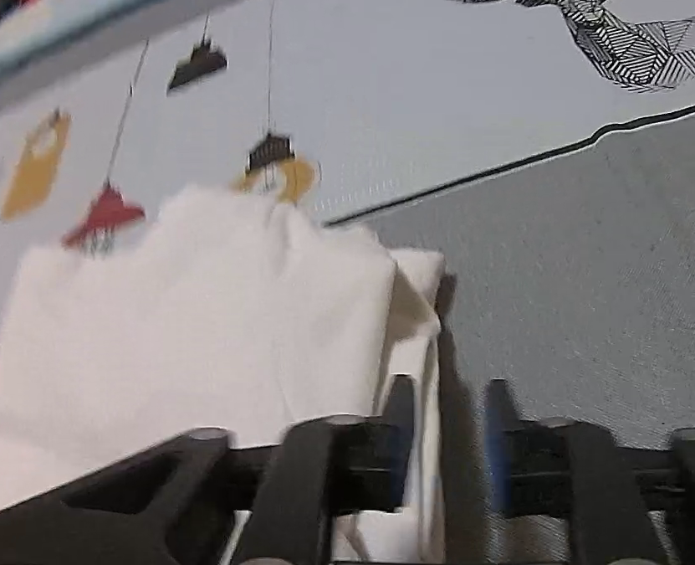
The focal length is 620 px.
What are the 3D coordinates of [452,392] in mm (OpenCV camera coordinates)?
(43, 46, 255)

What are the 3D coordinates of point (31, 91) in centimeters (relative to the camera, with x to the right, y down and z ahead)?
(-35.4, -19.8, 60.3)

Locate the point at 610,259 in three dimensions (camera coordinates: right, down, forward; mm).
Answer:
(116, -10, 262)

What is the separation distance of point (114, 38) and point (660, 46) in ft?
1.733

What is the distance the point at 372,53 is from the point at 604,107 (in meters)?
0.170

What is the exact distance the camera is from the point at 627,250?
26.1cm

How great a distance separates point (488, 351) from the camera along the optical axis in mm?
260

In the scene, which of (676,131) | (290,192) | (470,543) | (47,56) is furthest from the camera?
(47,56)

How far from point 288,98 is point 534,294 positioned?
0.233 meters

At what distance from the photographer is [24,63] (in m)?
0.659

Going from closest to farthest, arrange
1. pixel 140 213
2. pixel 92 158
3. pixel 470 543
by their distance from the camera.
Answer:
pixel 470 543
pixel 140 213
pixel 92 158

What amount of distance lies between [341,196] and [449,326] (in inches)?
4.25

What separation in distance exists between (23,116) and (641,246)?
23.01 inches

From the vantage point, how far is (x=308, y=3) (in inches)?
19.16

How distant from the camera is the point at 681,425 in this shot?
0.210 metres

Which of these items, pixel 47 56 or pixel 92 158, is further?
pixel 47 56

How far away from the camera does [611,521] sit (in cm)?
6.6

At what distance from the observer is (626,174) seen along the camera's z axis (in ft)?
0.929

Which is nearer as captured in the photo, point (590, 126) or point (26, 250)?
point (590, 126)

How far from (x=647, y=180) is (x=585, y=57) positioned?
0.352 feet

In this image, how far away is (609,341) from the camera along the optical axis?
241 mm

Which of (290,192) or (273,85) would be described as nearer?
(290,192)

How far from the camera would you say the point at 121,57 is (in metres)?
0.559
